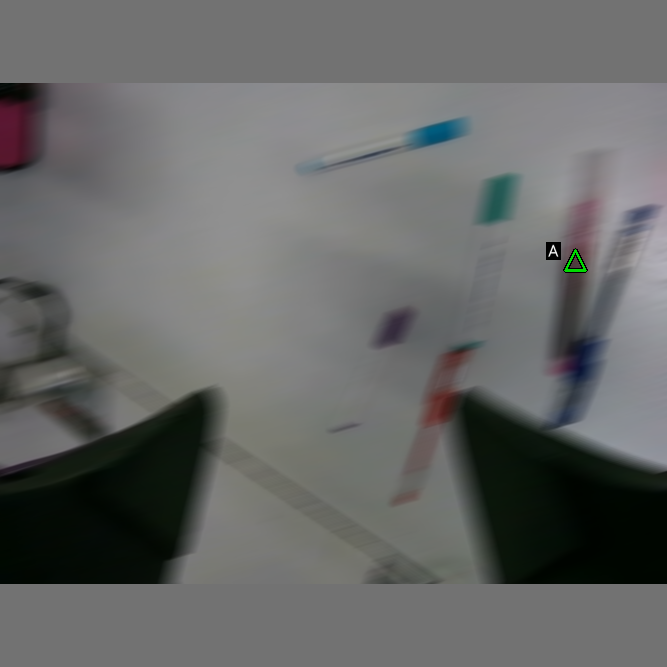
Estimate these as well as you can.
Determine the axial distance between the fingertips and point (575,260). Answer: 12.5 centimeters
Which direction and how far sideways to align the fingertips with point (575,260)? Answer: Right 15.4 centimeters
